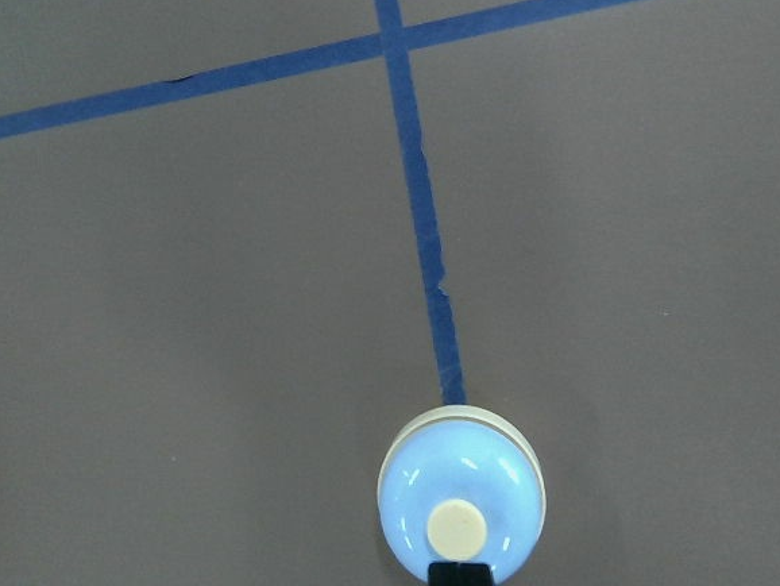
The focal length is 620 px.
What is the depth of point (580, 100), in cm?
24.4
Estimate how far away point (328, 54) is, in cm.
25.6
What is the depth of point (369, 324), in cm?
25.5
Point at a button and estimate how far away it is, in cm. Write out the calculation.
Location: (455, 527)
Edges: (456, 500), (456, 559)
Apparent span = 559 - 500 = 59 px
Real span ≈ 1.8 cm
Depth = focal length × real span / apparent span = 620 × 1.8 / 59 = 18.9 cm
